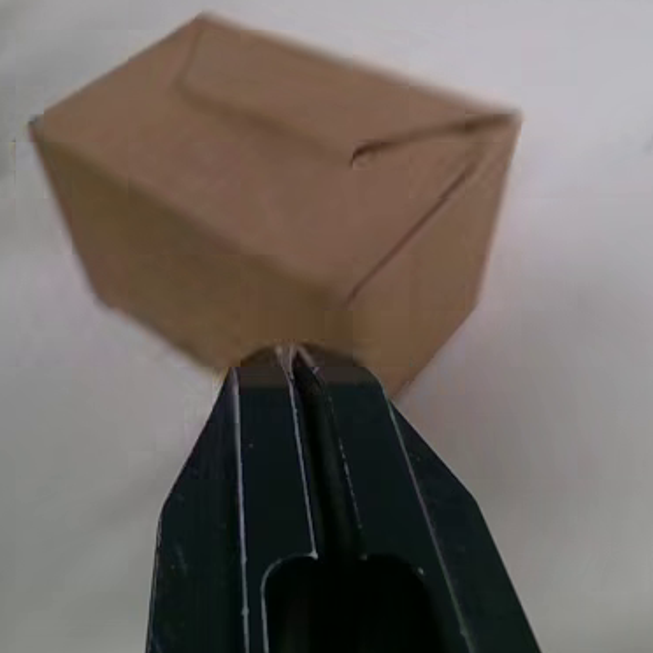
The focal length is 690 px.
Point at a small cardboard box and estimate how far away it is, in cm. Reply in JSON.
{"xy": [262, 190], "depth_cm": 15.3}
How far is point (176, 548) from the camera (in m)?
0.06
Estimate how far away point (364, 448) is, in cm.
6.8
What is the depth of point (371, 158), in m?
0.16
